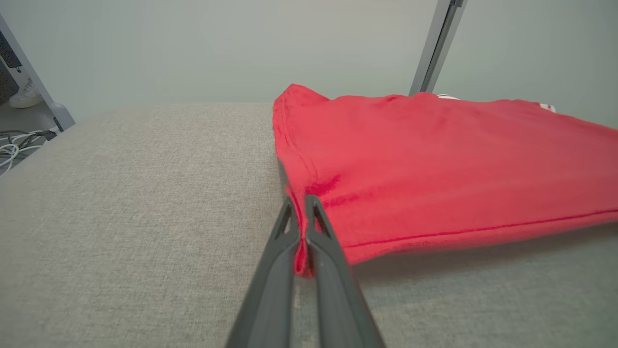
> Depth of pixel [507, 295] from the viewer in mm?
Depth: 137 mm.
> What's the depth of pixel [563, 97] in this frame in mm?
629 mm, roughly.
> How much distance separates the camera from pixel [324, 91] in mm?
Around 597 mm.
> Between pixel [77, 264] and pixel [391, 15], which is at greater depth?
That would be pixel [391, 15].
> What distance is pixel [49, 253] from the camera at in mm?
157 mm or so.
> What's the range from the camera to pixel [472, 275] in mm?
Estimated at 145 mm.
